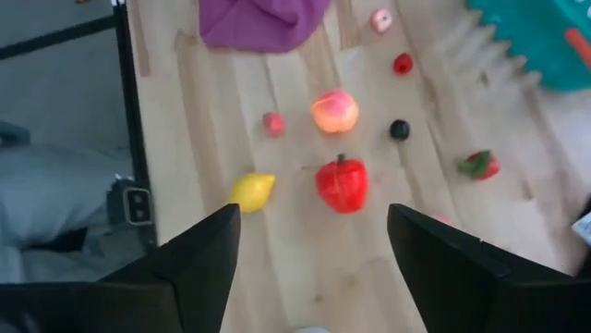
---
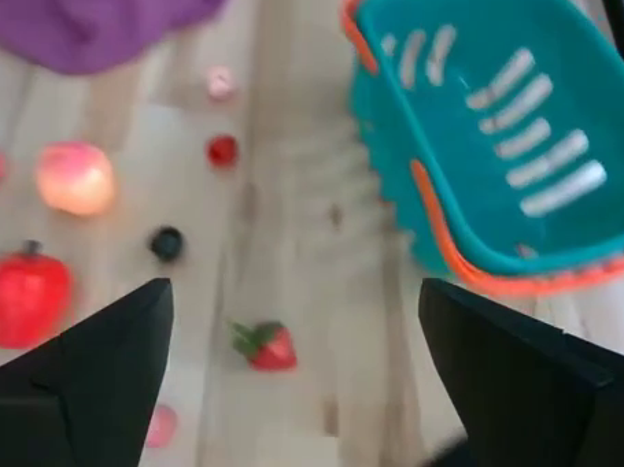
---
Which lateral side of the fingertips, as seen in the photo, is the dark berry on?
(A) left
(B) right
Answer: A
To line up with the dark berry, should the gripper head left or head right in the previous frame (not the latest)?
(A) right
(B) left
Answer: A
